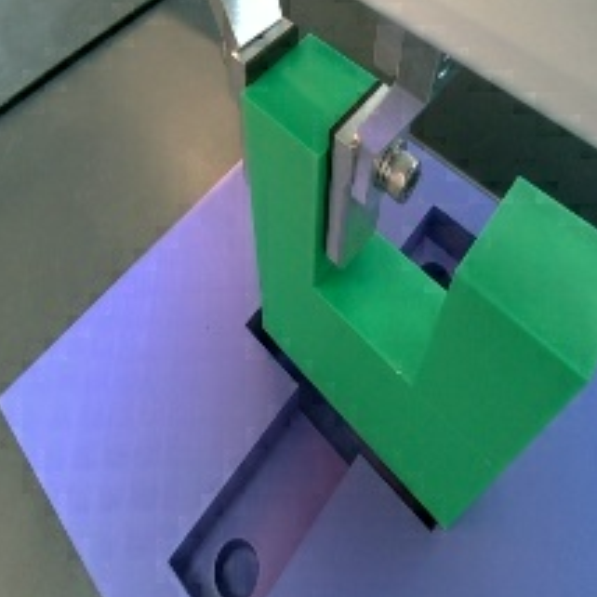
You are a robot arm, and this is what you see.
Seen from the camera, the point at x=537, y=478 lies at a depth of 176 mm.
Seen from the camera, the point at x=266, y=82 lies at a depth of 125 mm.
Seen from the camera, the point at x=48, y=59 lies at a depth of 367 mm.
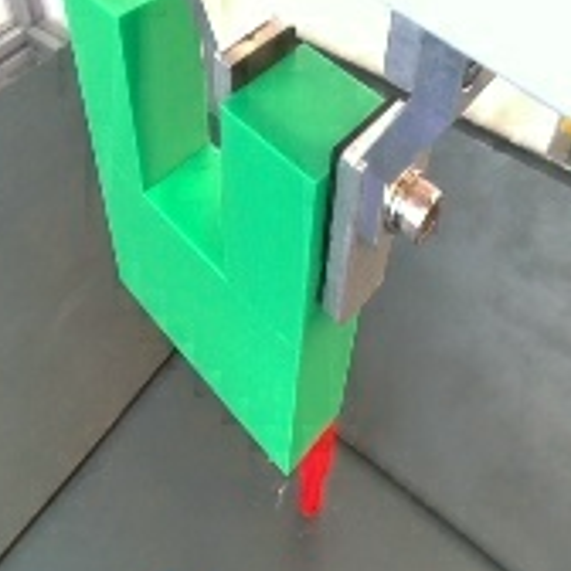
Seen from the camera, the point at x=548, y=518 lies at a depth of 343 mm.
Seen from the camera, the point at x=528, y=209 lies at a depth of 283 mm.
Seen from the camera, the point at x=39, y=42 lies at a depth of 760 mm.
